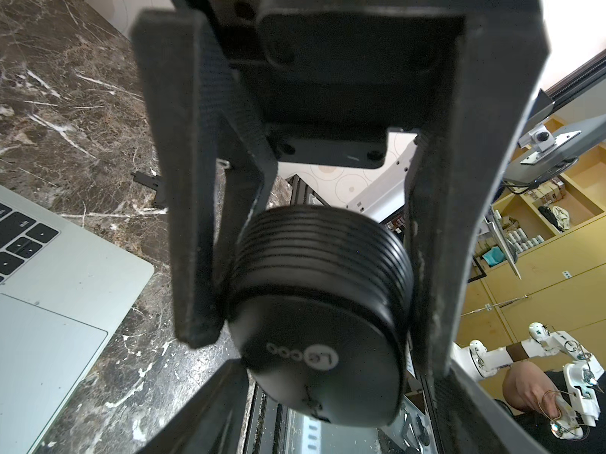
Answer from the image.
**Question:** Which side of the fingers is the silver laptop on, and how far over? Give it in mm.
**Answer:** Left: 270 mm

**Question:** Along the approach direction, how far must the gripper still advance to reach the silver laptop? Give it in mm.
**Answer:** ~134 mm

